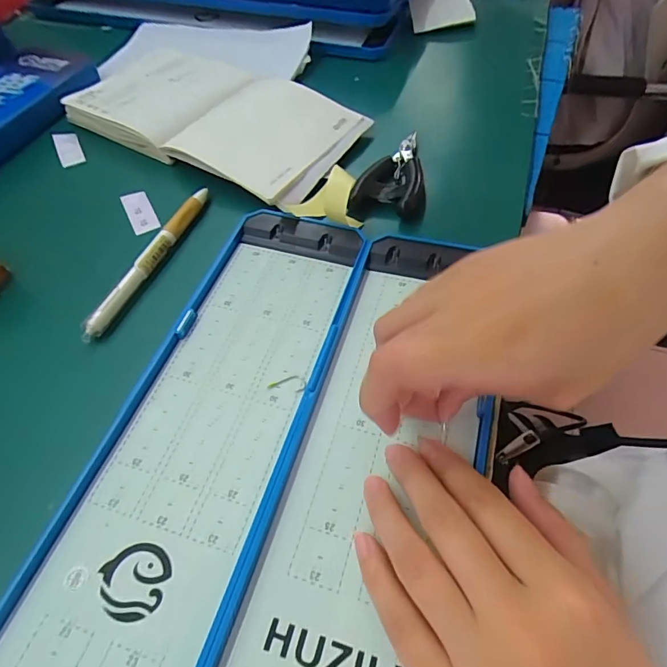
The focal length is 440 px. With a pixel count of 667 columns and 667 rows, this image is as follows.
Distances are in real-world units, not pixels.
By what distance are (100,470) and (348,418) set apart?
0.123 m

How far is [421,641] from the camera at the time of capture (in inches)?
5.93

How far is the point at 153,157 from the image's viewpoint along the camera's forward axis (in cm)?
37.0

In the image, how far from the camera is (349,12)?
46.6cm

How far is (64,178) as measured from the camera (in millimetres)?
372

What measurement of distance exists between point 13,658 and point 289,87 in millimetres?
423

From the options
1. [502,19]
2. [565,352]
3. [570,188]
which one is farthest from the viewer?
[570,188]

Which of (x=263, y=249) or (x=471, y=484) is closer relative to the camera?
(x=471, y=484)

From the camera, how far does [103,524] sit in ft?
0.655

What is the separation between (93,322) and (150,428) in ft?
0.266

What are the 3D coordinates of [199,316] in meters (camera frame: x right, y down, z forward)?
(-0.080, -0.010, 0.265)

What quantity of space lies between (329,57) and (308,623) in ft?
1.664

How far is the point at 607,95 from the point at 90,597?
2.853 feet

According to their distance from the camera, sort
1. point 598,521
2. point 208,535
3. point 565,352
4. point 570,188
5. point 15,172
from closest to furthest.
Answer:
point 565,352
point 208,535
point 598,521
point 15,172
point 570,188

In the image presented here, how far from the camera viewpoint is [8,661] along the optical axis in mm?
172

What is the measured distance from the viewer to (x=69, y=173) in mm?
373

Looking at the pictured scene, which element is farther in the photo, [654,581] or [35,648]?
[654,581]

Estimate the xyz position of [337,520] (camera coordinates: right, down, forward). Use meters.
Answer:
(0.002, 0.083, 0.197)

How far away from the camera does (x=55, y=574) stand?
0.619 feet

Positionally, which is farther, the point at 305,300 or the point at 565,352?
the point at 305,300

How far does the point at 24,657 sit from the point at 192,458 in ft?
0.307

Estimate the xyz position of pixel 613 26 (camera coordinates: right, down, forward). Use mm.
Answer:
(425, -467, 674)

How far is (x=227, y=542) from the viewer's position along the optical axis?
19.5 centimetres
